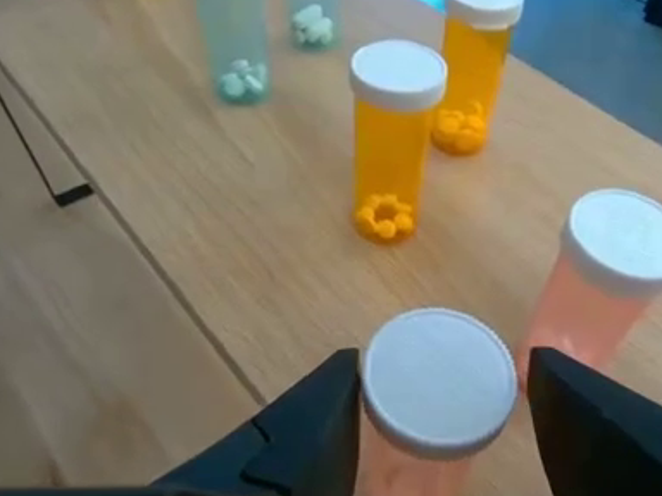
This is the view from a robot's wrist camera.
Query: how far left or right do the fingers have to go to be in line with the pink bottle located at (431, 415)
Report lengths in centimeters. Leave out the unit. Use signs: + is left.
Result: 0.5
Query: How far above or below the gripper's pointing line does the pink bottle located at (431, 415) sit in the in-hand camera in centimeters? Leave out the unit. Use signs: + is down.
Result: 0.2
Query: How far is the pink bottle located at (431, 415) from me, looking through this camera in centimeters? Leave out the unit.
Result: 9.8
